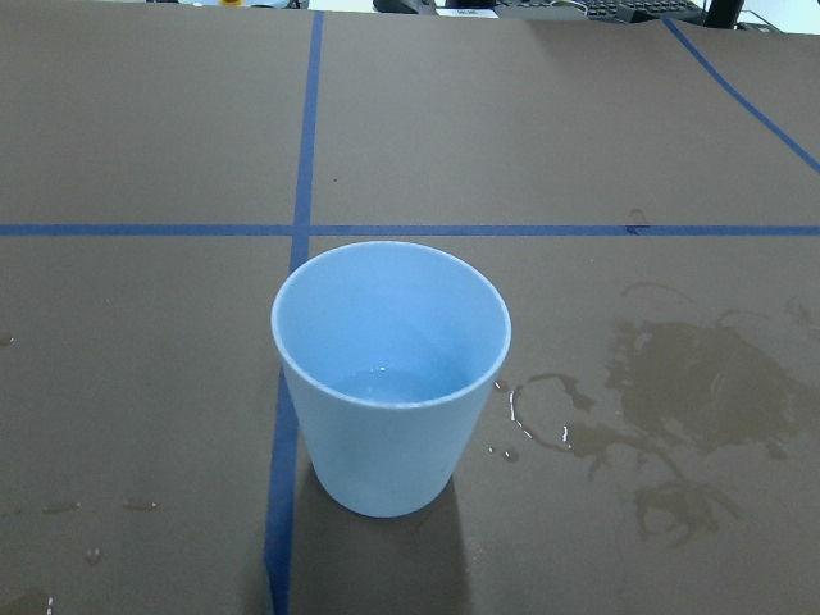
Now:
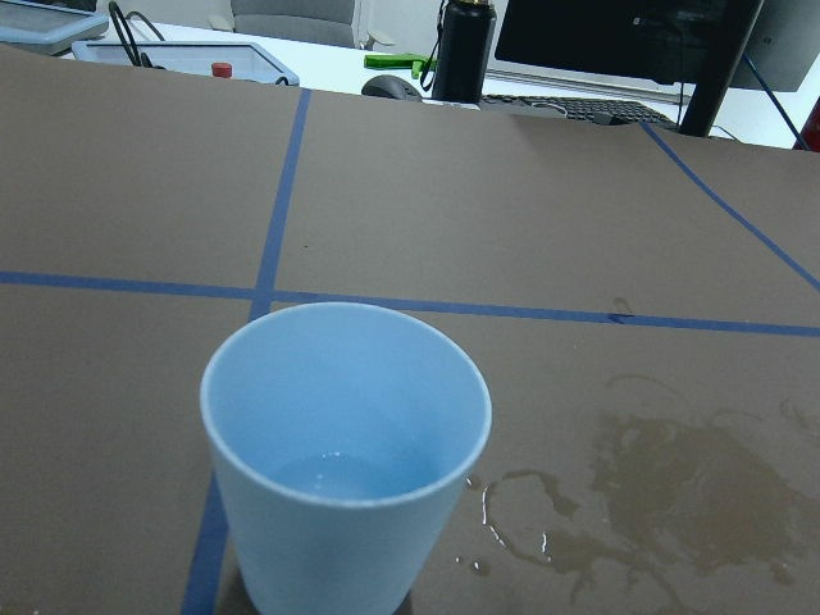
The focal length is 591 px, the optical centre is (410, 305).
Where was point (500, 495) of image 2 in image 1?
[525, 395]
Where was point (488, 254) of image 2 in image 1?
[509, 174]
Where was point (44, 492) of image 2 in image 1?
[142, 413]
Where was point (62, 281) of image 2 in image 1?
[121, 229]
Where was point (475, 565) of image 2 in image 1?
[506, 454]
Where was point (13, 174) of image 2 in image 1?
[56, 129]
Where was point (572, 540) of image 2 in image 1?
[589, 430]
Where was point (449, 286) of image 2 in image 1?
[472, 209]
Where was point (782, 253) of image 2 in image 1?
[802, 151]
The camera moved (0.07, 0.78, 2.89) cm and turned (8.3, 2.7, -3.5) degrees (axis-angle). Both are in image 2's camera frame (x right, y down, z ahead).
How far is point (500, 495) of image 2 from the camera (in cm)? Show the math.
In image 1: (525, 395)
Lens distortion: small
Corrected for the turn = (525, 395) rotated by (-8.3, -2.7, 3.5) degrees = (491, 490)
Shift in x = 491 − 500 = -9 px, too small to triangulate
Depth by eye ≈ 24.3 cm
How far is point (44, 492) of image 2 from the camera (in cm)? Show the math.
In image 1: (142, 413)
Lens distortion: small
Corrected for the turn = (142, 413) rotated by (-8.3, -2.7, 3.5) degrees = (88, 489)
Shift in x = 88 − 44 = 44 px
Pixels from centre = 88 − 410 = -322 px
Depth = (focal length × move right − pixels from centre × move ahead) / shift = (591 × 0.07 − (-322) × 2.89) / 44 = (41.37 − (-930.58)) / 44 = 971.95 / 44 = 22.1 cm
